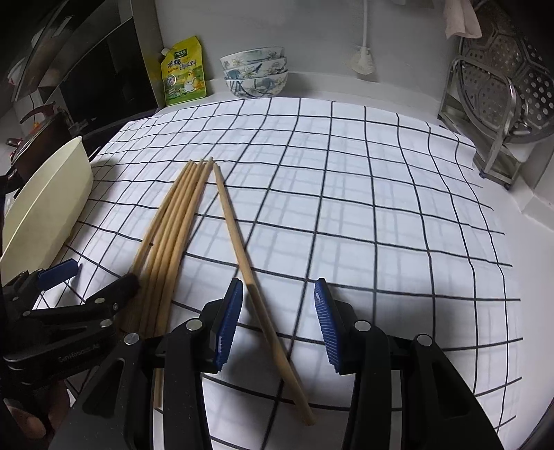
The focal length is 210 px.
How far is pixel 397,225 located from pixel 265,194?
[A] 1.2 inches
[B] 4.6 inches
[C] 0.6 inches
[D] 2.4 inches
[B] 4.6 inches
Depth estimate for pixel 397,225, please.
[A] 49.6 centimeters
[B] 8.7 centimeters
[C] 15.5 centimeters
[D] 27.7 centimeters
[C] 15.5 centimeters
